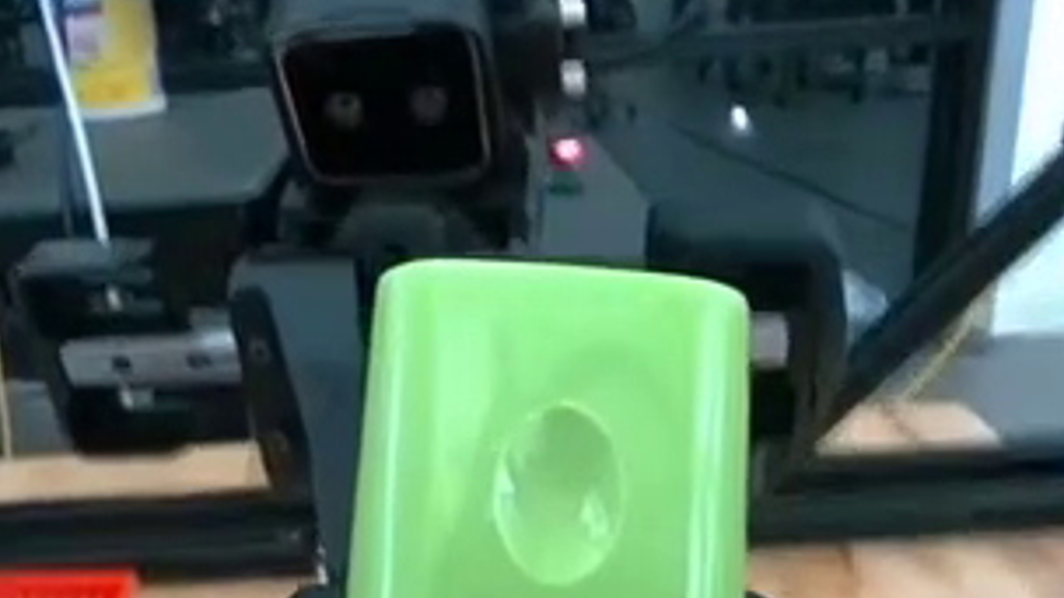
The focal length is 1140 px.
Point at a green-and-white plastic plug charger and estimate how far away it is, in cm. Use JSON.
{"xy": [544, 575], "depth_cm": 8.6}
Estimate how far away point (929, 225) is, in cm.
315.3
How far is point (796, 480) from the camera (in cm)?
61.3
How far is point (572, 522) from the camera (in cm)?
8.7
